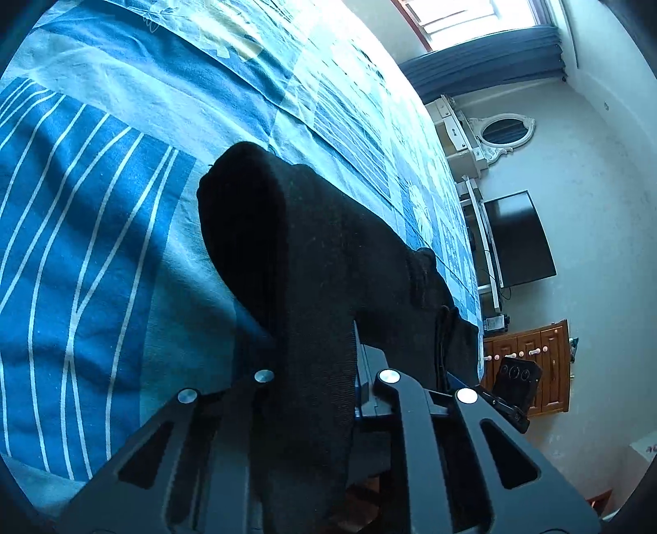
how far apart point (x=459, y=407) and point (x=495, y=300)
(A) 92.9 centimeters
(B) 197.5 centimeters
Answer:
(B) 197.5 centimeters
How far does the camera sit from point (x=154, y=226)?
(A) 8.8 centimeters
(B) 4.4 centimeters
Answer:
(A) 8.8 centimeters
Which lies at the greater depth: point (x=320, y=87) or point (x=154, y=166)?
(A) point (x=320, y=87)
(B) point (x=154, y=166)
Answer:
(A) point (x=320, y=87)
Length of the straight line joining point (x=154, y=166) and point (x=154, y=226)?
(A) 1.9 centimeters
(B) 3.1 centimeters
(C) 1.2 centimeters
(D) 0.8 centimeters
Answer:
(B) 3.1 centimeters
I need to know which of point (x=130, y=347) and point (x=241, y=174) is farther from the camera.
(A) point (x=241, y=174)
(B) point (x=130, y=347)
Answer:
(A) point (x=241, y=174)
